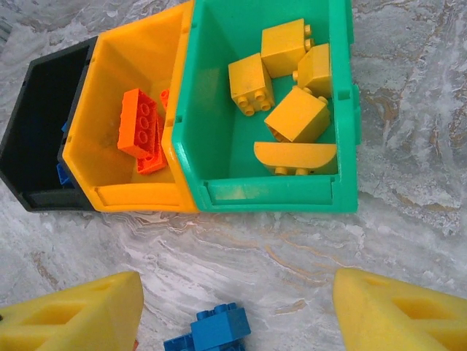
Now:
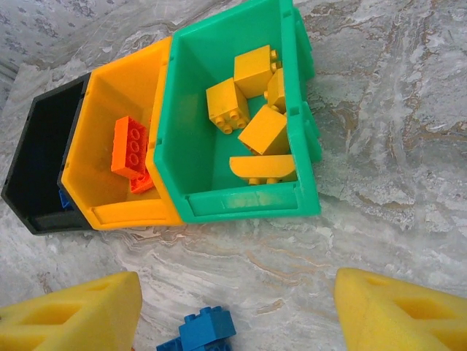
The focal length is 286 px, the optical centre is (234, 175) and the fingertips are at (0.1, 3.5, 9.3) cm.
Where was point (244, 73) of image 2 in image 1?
[274, 49]
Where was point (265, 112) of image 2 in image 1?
[297, 95]
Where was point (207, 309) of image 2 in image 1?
[223, 307]
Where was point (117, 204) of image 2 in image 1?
[124, 185]
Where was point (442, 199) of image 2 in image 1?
out of view
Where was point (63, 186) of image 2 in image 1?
[64, 162]
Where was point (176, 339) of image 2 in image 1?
[186, 335]
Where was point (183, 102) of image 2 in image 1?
[204, 76]
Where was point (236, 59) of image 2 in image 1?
[263, 32]
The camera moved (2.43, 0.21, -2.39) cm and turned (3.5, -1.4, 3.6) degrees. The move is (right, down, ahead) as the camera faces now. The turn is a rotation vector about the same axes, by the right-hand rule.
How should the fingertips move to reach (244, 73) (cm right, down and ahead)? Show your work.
In image 1: (274, 49)
Lens distortion: small
With the camera's turn undone = (274, 49) rotated by (-3.5, 1.4, -3.6) degrees = (273, 67)
Parallax in x = 273 - 244 = 29 px
Pixels from centre = 273 - 234 = 39 px
Depth = (focal length · move right - pixels from centre · move ahead) / parallax = (286 · 2.43 - 39 · (-2.39)) / 29 = (694.98 - (-93.21)) / 29 = 788.19 / 29 = 27.2 cm
Right of the camera = (x - centre x) · depth / focal length = (244 - 234) · 27.2 / 286 = 1.0 cm
Down from the camera = (y - centre y) · depth / focal length = (73 - 175) · 27.2 / 286 = -9.7 cm
Offset = (right, down, depth) - fingertips = (1.0, -9.7, 27.2) - (0.1, 3.5, 9.3) = (0.9, -13.2, 17.9) cm
Would the fingertips close on that exact spot? no
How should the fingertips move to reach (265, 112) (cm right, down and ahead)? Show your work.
In image 1: (297, 95)
Lens distortion: small
With the camera's turn undone = (297, 95) rotated by (-3.5, 1.4, -3.6) degrees = (299, 109)
Parallax in x = 299 - 265 = 34 px
Pixels from centre = 299 - 234 = 65 px
Depth = (focal length · move right - pixels from centre · move ahead) / parallax = (286 · 2.43 - 65 · (-2.39)) / 34 = (694.98 - (-155.35)) / 34 = 850.33 / 34 = 25.0 cm
Right of the camera = (x - centre x) · depth / focal length = (265 - 234) · 25.0 / 286 = 2.7 cm
Down from the camera = (y - centre y) · depth / focal length = (112 - 175) · 25.0 / 286 = -5.5 cm
Offset = (right, down, depth) - fingertips = (2.7, -5.5, 25.0) - (0.1, 3.5, 9.3) = (2.6, -9.0, 15.7) cm
Would the fingertips close on that exact spot? no
